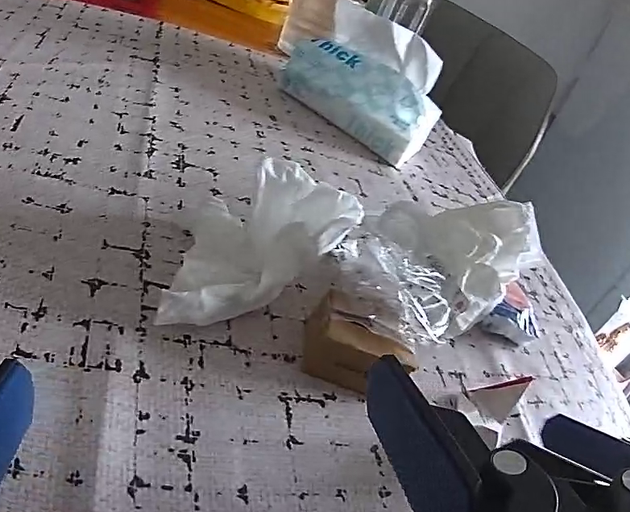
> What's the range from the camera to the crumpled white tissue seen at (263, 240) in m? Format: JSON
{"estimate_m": 0.212}
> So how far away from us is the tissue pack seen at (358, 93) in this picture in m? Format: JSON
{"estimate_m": 0.434}
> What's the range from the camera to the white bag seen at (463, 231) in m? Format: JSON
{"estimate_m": 0.279}
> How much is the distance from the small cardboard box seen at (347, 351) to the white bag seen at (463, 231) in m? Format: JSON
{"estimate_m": 0.113}
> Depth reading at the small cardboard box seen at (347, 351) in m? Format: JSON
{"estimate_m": 0.210}
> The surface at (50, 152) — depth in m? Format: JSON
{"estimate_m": 0.241}
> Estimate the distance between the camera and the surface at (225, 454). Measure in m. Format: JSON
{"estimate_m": 0.170}
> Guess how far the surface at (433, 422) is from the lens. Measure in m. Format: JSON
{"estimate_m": 0.091}
